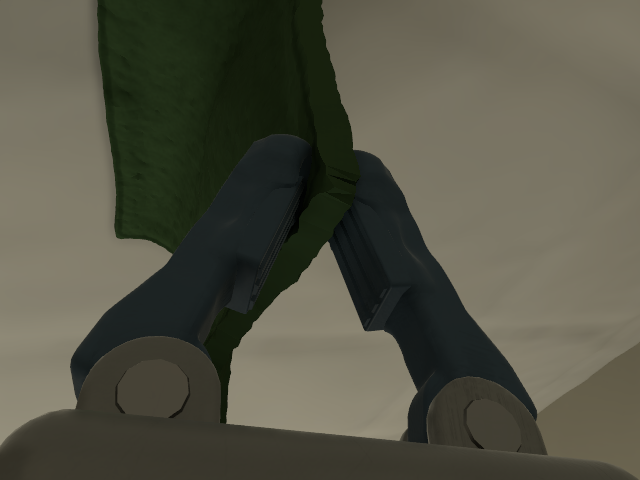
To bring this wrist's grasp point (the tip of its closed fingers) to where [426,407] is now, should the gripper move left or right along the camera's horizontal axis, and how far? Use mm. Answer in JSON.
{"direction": "right", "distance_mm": 19}

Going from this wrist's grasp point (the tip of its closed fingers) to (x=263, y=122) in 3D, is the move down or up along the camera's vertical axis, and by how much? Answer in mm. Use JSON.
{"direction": "up", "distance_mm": 23}

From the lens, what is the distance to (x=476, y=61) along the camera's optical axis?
371mm

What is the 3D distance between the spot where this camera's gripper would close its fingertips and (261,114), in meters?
0.050

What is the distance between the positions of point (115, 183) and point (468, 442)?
1.019ft

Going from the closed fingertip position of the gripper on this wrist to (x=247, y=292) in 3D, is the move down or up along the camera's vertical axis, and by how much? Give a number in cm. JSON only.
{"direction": "down", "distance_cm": 2.6}

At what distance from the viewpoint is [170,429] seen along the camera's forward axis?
47mm

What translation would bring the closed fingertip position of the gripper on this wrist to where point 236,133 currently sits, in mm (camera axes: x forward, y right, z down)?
(62, -31, -25)

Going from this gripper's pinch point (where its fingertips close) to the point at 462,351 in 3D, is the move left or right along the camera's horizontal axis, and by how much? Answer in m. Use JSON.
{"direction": "right", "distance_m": 0.027}

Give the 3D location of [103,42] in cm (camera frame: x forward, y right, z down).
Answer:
(25.8, -11.7, -10.7)

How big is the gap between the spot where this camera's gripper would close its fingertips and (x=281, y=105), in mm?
42

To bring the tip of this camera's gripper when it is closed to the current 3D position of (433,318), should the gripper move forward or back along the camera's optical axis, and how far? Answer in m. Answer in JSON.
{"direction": "back", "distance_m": 0.033}

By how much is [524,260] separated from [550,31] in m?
0.341

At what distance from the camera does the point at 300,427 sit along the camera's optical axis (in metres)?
0.824

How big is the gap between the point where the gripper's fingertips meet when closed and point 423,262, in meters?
0.039

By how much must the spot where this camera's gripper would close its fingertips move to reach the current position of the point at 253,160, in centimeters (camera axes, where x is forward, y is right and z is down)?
(-1.8, -1.3, -0.1)

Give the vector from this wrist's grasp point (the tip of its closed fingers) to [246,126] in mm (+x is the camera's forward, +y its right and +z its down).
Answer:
(52, -25, -25)

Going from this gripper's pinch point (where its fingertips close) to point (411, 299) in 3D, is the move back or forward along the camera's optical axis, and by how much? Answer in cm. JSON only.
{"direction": "back", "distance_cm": 3.0}

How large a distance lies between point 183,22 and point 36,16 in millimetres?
79

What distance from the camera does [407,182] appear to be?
0.444 meters
